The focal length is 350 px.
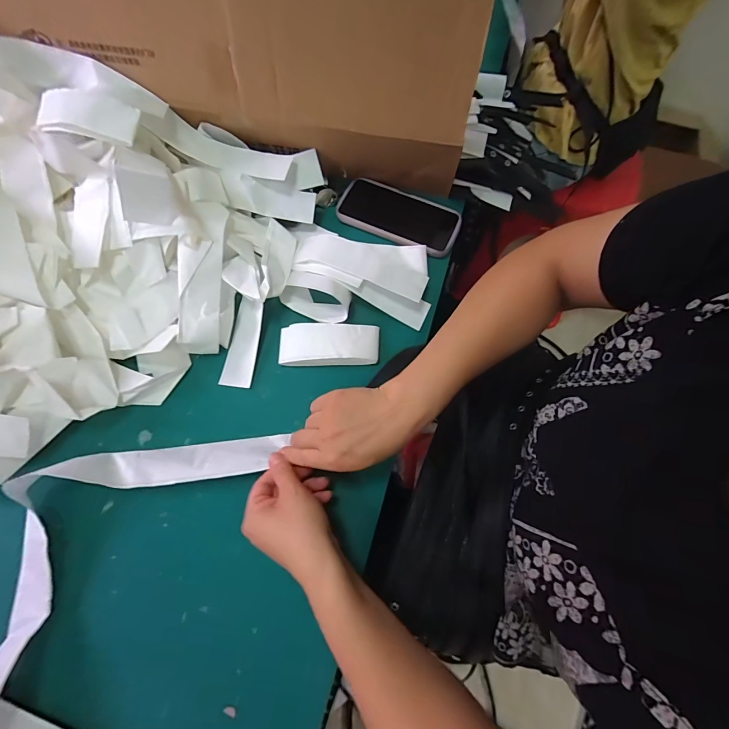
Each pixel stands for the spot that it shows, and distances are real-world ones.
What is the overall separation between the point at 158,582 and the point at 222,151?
20.28 inches

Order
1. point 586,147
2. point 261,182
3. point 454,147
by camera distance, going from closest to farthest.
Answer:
1. point 454,147
2. point 261,182
3. point 586,147

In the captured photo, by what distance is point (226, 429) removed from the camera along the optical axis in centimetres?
40.2

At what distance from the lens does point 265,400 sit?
41.2cm

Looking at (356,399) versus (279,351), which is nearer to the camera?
(356,399)

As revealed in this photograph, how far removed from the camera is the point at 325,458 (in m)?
0.32

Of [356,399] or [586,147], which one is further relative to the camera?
[586,147]

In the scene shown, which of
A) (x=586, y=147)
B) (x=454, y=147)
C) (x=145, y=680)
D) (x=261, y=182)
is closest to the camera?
(x=145, y=680)

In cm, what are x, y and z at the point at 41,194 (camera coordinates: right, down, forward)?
(-38.1, -20.1, 41.6)

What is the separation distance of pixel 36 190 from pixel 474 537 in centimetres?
67.6

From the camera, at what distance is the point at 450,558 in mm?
445

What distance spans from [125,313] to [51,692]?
35.9 centimetres

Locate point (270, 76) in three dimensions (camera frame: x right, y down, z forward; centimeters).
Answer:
(-11.0, -33.6, 40.6)

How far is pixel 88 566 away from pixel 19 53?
59.2cm

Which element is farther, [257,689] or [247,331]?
[247,331]

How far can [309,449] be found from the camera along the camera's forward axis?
1.107ft

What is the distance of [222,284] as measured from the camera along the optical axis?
0.42 meters

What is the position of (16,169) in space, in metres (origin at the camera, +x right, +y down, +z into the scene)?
(-0.414, -0.232, 0.419)

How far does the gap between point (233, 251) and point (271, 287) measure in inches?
2.90

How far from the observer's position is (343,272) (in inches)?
17.02

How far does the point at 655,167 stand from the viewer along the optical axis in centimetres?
97.9

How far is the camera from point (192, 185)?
1.472 feet

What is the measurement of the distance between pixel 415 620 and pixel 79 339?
52.1cm
